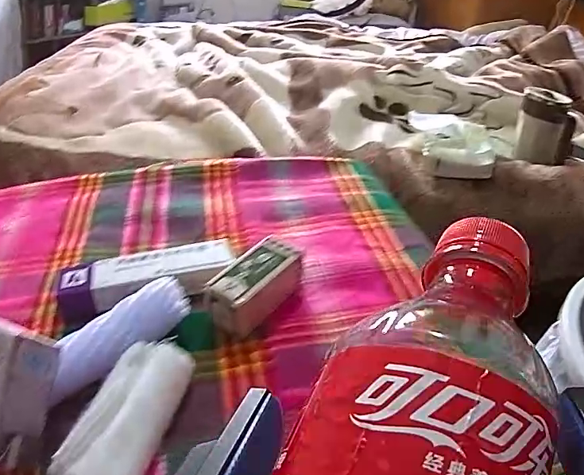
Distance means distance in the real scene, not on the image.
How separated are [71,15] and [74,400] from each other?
2451 mm

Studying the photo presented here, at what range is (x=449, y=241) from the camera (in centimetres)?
13.4

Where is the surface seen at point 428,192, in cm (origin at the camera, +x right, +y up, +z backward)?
(18.3, 6.2, -64.1)

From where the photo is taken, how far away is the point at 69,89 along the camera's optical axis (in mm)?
835

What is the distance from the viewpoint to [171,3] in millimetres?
2425

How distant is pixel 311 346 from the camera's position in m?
0.298

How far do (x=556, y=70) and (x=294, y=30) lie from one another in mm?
808

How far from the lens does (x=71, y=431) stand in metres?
0.221

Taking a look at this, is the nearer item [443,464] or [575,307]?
[443,464]

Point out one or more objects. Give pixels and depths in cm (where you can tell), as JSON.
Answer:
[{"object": "unmade bed", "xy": [267, 92]}, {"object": "plaid-covered worktop", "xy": [283, 219], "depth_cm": 42.4}, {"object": "empty cola bottle", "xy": [426, 442], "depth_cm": 8.3}]

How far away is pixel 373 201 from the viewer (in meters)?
0.453

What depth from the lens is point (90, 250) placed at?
1.262 ft

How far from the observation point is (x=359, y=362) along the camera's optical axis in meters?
0.102

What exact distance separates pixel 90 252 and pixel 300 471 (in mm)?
340

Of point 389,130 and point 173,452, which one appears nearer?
point 173,452

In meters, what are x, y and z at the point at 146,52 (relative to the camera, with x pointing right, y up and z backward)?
(-0.417, 0.491, -1.227)

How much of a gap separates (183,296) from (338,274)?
117 millimetres

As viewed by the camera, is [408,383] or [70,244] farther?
[70,244]
